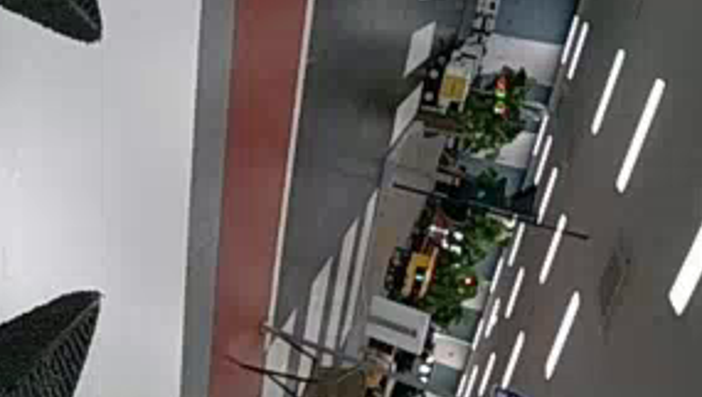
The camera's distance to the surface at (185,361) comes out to eight feet.
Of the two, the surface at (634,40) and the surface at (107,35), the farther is the surface at (634,40).
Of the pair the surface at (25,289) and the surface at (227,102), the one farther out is the surface at (227,102).
